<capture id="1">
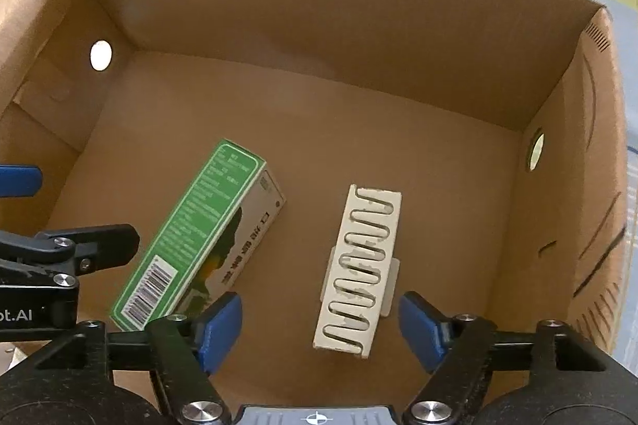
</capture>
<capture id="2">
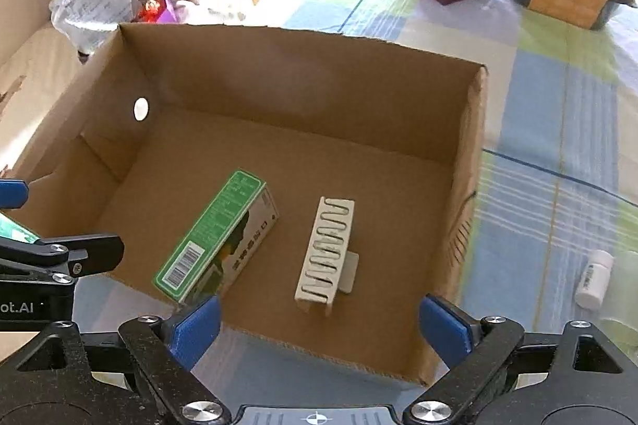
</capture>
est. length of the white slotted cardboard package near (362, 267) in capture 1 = 8.1 centimetres
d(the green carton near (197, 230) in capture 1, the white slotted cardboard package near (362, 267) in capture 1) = 8.4 centimetres
